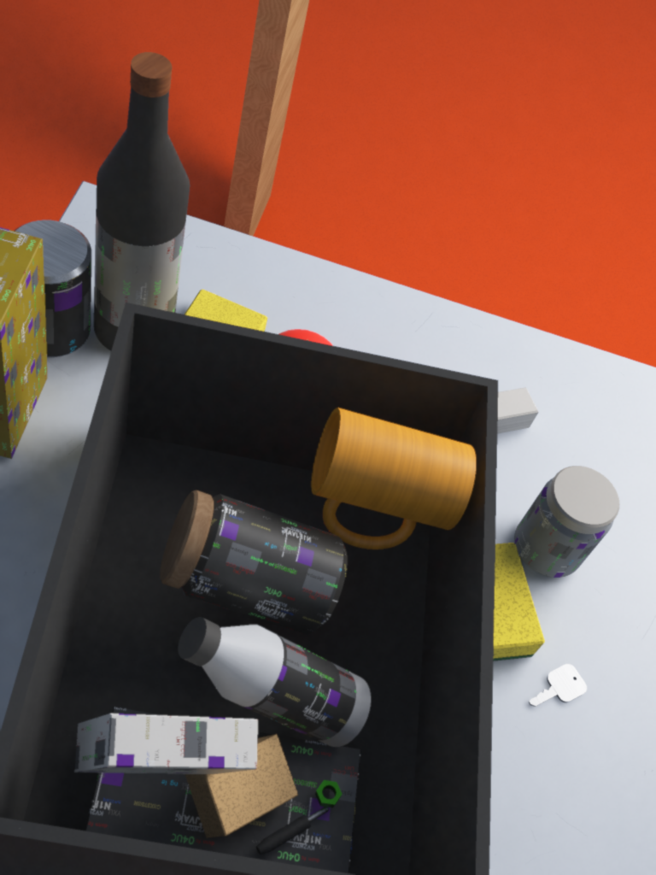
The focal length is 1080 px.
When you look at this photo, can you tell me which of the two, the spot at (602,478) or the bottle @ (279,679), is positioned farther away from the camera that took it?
spot at (602,478)
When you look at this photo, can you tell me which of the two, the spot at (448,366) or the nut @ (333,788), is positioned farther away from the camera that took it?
spot at (448,366)
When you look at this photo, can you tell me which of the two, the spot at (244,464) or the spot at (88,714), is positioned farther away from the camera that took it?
spot at (244,464)
